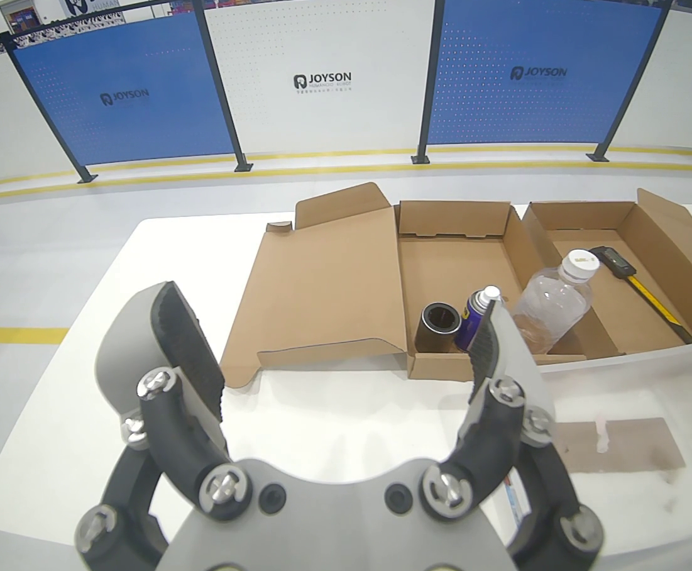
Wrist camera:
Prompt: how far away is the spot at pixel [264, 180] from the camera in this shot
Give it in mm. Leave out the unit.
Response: 2354

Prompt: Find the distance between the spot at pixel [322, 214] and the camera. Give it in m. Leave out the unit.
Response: 0.593

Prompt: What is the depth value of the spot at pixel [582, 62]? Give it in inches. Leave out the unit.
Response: 77.3

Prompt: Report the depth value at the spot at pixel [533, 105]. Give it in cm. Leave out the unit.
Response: 219.9

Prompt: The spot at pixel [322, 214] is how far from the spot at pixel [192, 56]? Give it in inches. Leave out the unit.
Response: 86.9

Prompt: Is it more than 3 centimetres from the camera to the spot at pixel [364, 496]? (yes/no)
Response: yes

